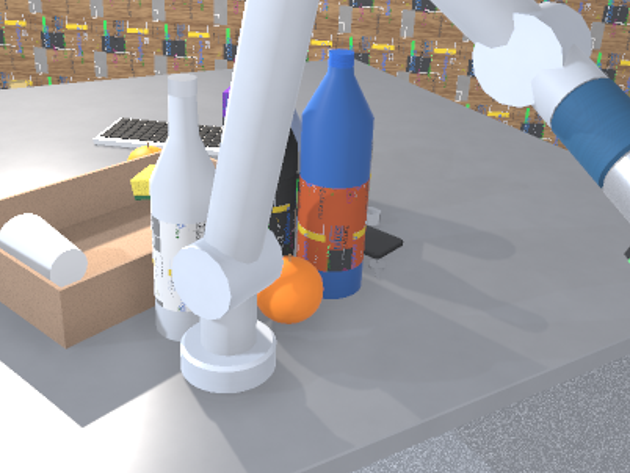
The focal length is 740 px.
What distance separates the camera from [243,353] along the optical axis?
79.6 cm

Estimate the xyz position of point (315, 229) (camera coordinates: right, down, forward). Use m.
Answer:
(0.001, -0.009, 0.923)

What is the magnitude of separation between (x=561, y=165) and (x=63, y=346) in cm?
99.0

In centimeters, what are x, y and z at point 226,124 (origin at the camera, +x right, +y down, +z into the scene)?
(-8.0, -10.1, 67.1)

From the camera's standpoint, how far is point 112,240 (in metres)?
1.073

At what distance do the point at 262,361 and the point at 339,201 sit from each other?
0.220 metres

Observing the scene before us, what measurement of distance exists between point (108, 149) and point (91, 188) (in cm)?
30.1

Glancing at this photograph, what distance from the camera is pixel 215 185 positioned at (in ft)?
2.320

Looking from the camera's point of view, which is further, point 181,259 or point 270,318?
point 270,318

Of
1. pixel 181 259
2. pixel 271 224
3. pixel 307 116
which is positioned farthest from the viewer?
pixel 271 224

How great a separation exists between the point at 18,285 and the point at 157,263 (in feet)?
0.577

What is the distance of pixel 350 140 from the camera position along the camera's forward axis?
0.866 m

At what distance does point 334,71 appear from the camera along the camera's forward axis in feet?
2.810

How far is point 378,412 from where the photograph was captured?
77.4 cm

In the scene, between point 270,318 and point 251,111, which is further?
point 270,318

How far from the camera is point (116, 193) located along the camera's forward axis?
115.3cm

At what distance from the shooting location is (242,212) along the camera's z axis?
0.704m
